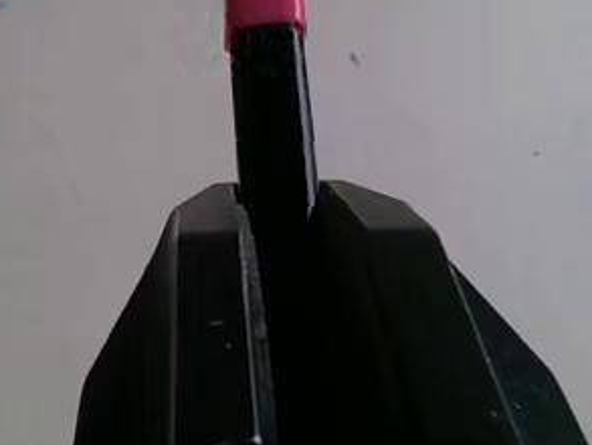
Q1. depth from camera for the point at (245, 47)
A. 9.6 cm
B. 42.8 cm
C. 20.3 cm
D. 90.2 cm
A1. A

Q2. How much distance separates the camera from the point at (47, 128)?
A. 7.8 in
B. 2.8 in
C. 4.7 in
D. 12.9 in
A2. A

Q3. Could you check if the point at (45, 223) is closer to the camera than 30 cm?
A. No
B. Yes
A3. B

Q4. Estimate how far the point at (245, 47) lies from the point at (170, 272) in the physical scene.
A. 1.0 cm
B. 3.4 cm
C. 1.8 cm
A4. B

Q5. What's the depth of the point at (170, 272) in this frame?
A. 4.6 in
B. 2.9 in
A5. B

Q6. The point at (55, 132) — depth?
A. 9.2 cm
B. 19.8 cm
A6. B

